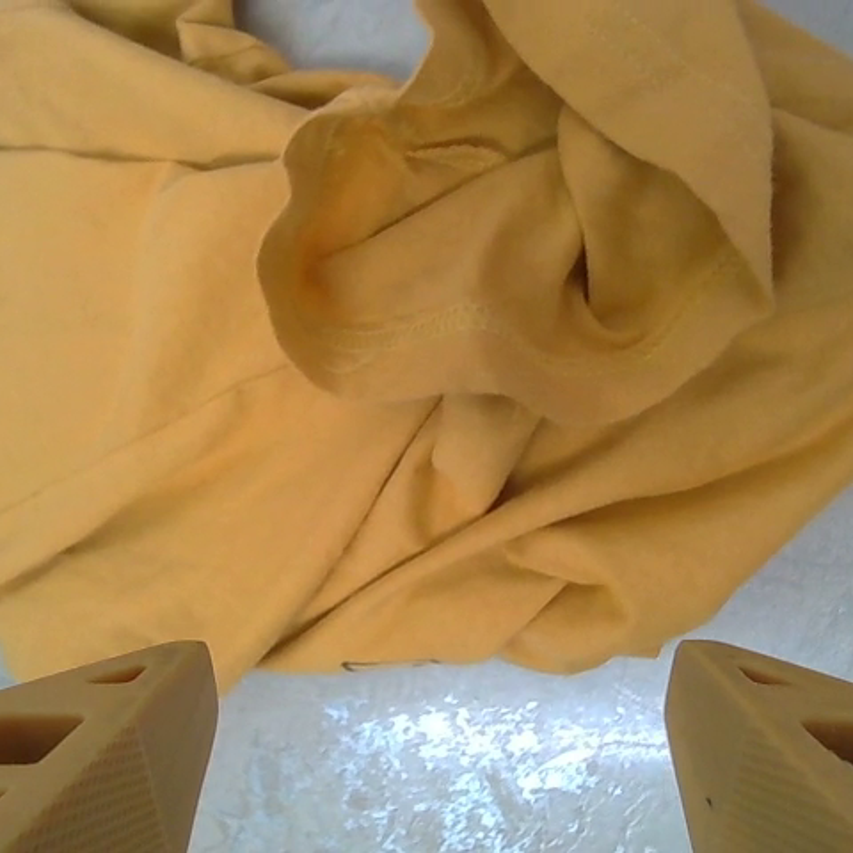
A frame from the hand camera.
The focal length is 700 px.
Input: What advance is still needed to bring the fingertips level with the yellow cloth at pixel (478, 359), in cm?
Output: 7.8
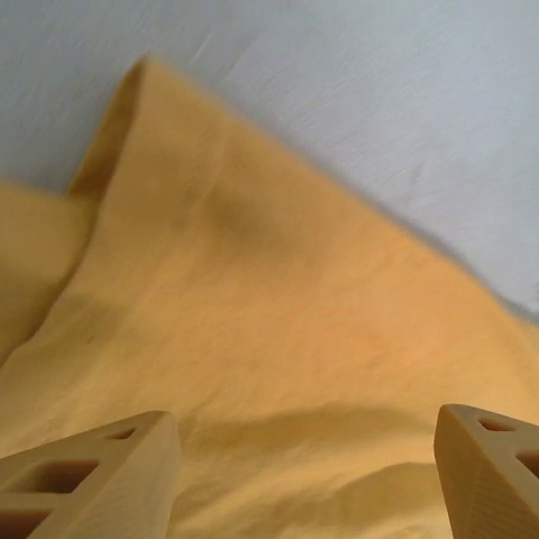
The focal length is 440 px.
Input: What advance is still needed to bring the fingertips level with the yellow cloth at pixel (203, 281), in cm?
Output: 3.5
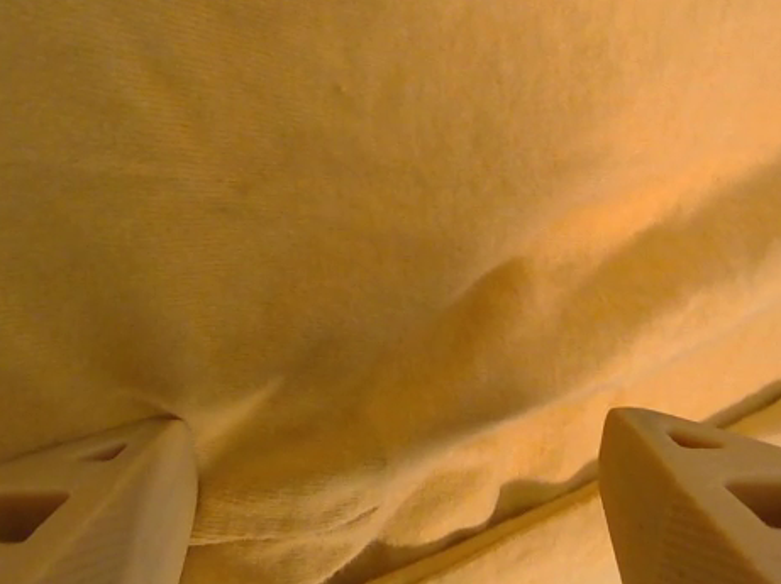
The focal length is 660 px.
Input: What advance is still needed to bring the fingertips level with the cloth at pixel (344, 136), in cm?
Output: 1.8
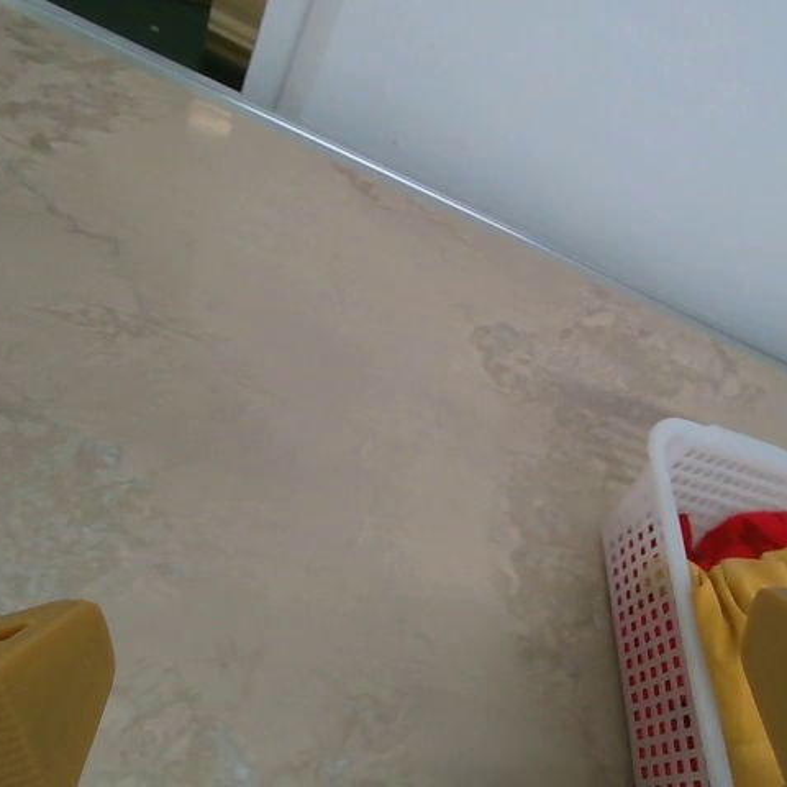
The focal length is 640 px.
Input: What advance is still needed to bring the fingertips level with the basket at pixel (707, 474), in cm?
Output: 33.1
